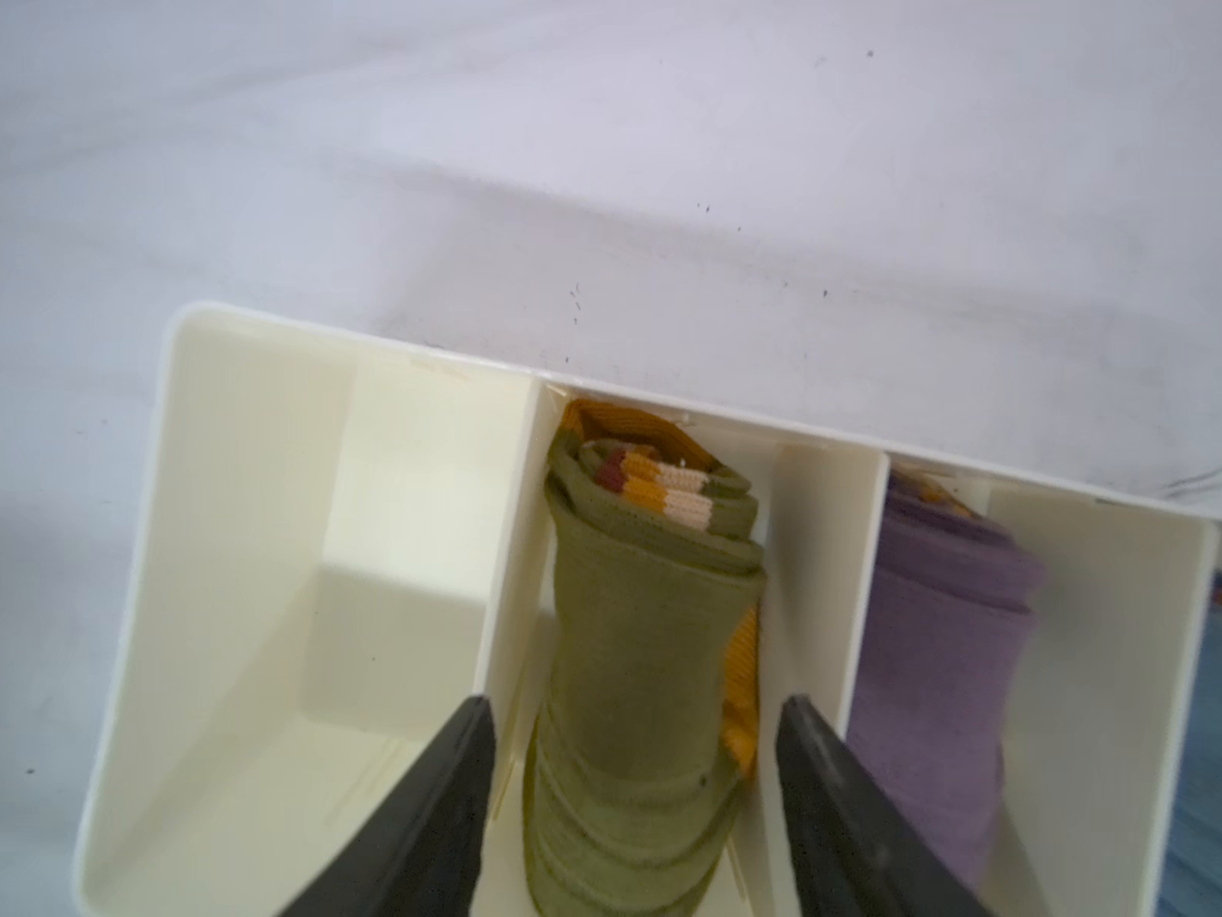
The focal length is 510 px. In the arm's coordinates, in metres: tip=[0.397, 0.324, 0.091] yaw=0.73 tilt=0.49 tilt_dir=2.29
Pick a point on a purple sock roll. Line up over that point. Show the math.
Purple sock roll: pixel (948, 622)
Spot straight below the gripper: (626, 693)
Offset right in the picture ≈ 0.072 m
Offset up in the picture ≈ 0.011 m
Picture right, in the arm's axes = (cos(yaw), sin(yaw)) = (cos(0.73), sin(0.73)) = (0.745, 0.667)
Picture up, in the arm's axes = (-sin(yaw), cos(yaw)) = (-0.667, 0.745)
Move = offset right × picture right + offset up × picture up = 0.072 × (0.745, 0.667) + 0.011 × (-0.667, 0.745) = (0.046, 0.056) m
Target = tip + move = (0.397, 0.324) + (0.046, 0.056) = (0.443, 0.380) m
Length of the move = √(0.046² + 0.056²) = 0.072 m
Lined up already (within 0.02 m)? 0.072 ≥ 0.02, so no
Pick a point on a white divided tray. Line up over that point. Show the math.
White divided tray: pixel (342, 597)
Spot straight below the gripper: (626, 693)
Offset right in the picture ≈ -0.092 m
Offset up in the picture ≈ 0.003 m
Picture right, in the arm's axes = (cos(yaw), sin(yaw)) = (cos(0.73), sin(0.73)) = (0.745, 0.667)
Picture up, in the arm's axes = (-sin(yaw), cos(yaw)) = (-0.667, 0.745)
Move = offset right × picture right + offset up × picture up = -0.092 × (0.745, 0.667) + 0.003 × (-0.667, 0.745) = (-0.071, -0.059) m
Target = tip + move = (0.397, 0.324) + (-0.071, -0.059) = (0.326, 0.265) m
Length of the move = √((-0.071)² + (-0.059)²) = 0.092 m
Lined up already (within 0.02 m)? 0.092 ≥ 0.02, so no
